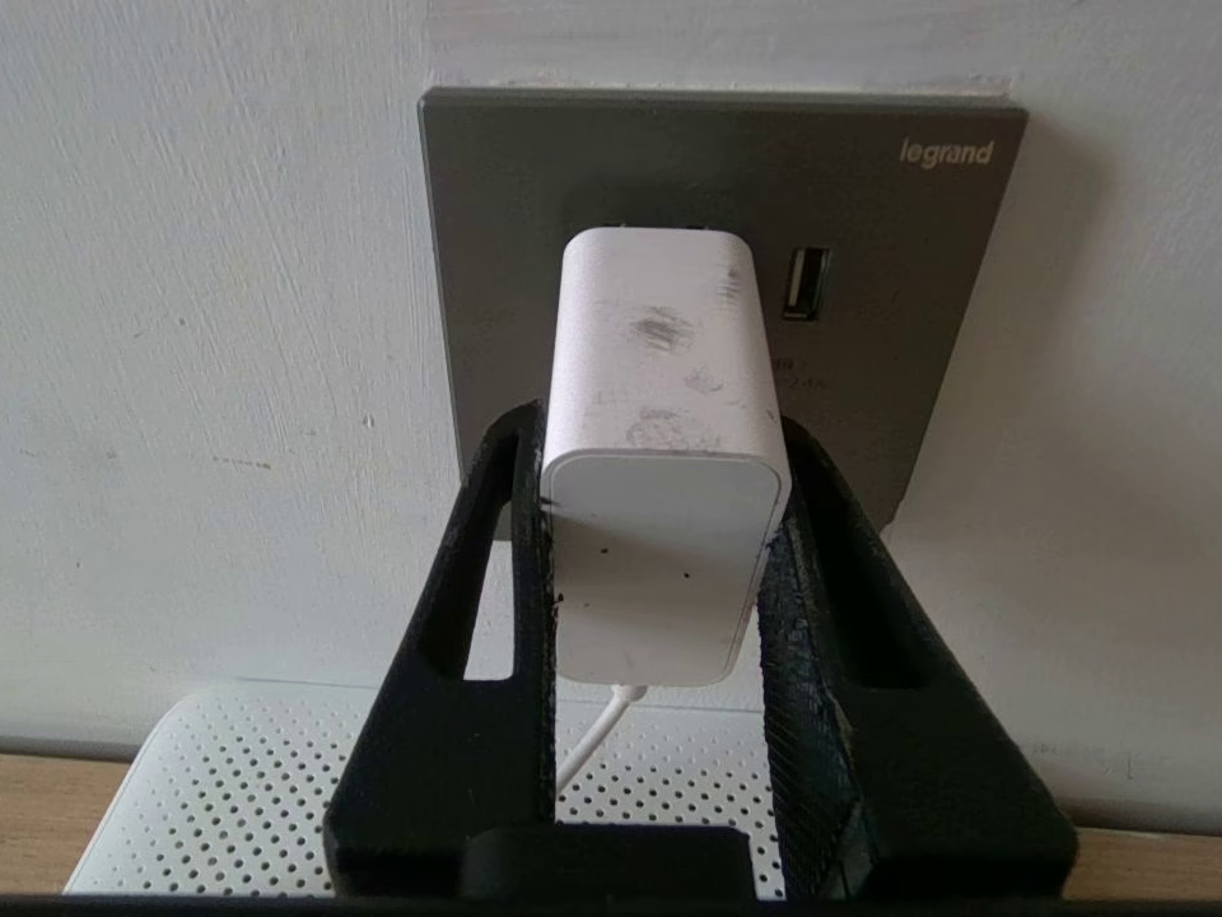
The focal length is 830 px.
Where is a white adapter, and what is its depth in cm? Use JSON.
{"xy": [667, 460], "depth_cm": 9.9}
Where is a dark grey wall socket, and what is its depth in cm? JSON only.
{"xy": [854, 180], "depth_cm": 12.3}
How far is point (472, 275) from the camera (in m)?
0.14
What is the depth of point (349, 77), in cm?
13.0
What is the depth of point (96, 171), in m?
0.14
